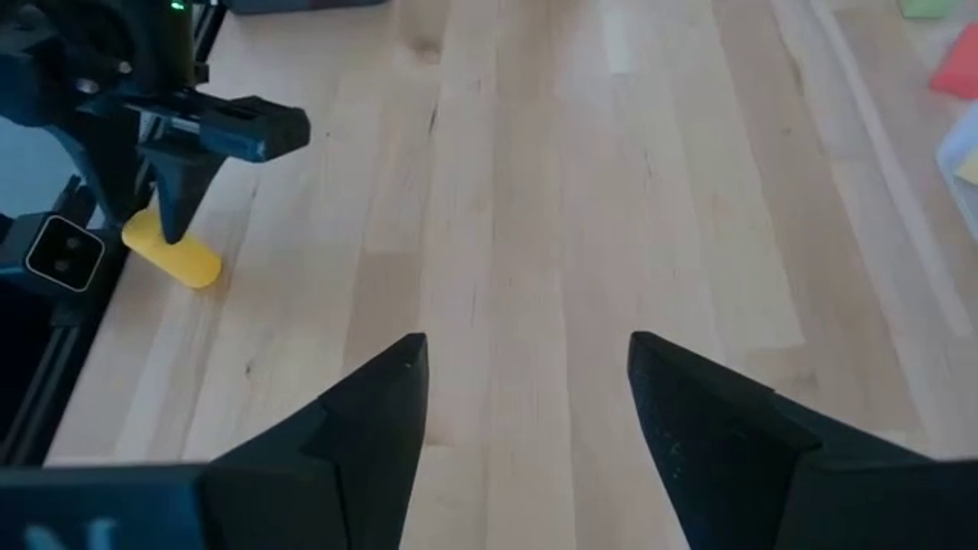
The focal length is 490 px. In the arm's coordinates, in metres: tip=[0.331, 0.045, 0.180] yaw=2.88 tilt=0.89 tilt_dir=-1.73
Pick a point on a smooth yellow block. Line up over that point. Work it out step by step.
Smooth yellow block: pixel (188, 260)
Spot straight below the gripper: (553, 476)
Gap right in the picture ≈ -0.243 m
Gap up in the picture ≈ 0.138 m
Picture right, in the arm's axes = (cos(yaw), sin(yaw)) = (cos(2.88), sin(2.88)) = (-0.966, 0.259)
Picture up, in the arm's axes = (-sin(yaw), cos(yaw)) = (-0.259, -0.966)
Move = gap right × picture right + gap up × picture up = -0.243 × (-0.966, 0.259) + 0.138 × (-0.259, -0.966) = (0.199, -0.196) m
Target = tip + move = (0.331, 0.045) + (0.199, -0.196) = (0.530, -0.151) m
Distance to move = √(0.199² + (-0.196)²) = 0.279 m
Lined up before the move (within 0.02 m)? 0.279 ≥ 0.02, so no
